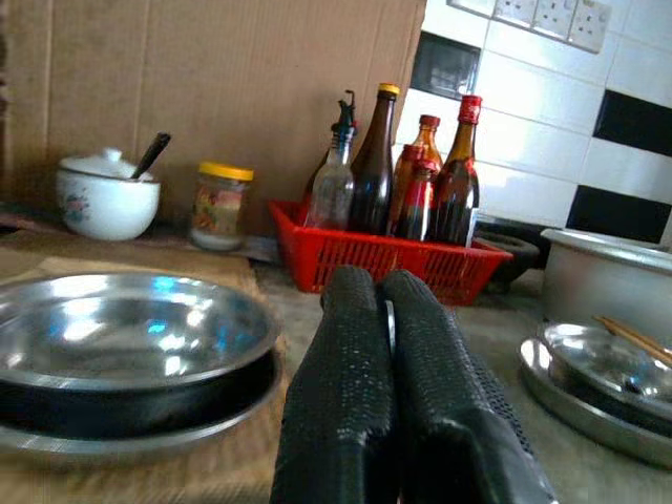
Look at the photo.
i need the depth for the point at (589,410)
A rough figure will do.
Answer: It's roughly 28 cm from the lens.
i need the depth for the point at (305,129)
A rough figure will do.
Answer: It's roughly 65 cm from the lens.
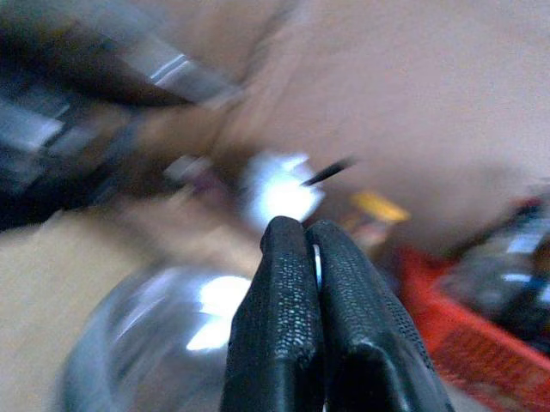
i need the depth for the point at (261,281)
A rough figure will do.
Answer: It's roughly 7 cm from the lens.
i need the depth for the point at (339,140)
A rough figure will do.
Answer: It's roughly 56 cm from the lens.
